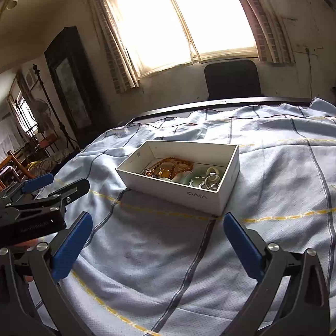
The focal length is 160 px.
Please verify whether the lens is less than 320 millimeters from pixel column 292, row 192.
Yes
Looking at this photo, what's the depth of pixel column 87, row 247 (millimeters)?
196 millimeters
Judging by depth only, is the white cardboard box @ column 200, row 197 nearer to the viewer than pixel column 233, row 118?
Yes
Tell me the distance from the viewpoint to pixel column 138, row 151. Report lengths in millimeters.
301 millimeters
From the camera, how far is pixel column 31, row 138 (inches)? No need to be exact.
102 inches
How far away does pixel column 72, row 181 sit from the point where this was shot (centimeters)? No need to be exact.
38 centimeters
